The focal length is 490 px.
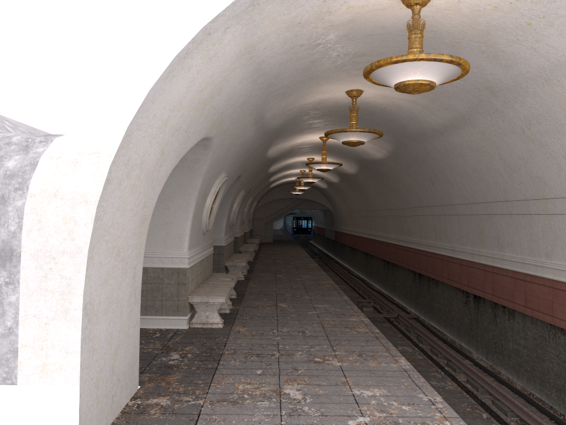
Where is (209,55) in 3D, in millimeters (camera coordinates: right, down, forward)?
(-616, -1322, 4121)

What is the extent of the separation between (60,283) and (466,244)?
8382 mm

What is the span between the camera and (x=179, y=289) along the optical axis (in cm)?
788

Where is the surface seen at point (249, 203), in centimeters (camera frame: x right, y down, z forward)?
(-144, -39, 2114)

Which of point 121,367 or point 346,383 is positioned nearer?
point 121,367

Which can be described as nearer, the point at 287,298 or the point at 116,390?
the point at 116,390

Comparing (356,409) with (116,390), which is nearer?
(116,390)

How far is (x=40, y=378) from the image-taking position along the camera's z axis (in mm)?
5158

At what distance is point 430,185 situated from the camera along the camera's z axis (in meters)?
11.9

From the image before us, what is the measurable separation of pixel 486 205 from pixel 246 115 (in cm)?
507

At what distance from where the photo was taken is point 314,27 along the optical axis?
512 cm

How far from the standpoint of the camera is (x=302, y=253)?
24473mm

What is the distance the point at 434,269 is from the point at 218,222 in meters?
6.00

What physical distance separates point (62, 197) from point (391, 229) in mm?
13571

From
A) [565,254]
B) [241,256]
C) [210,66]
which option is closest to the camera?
[210,66]

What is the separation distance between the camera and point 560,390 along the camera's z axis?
729cm

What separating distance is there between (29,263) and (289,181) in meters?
25.2

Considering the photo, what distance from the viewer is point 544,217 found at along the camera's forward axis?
24.5 feet

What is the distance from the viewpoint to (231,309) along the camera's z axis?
375 inches

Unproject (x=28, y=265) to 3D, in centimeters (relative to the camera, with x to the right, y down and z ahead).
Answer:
(-268, 56, 517)

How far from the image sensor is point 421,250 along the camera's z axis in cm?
1389

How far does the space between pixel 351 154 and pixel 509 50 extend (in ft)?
32.4

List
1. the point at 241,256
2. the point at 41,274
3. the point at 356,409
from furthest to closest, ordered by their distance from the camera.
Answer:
the point at 241,256, the point at 41,274, the point at 356,409
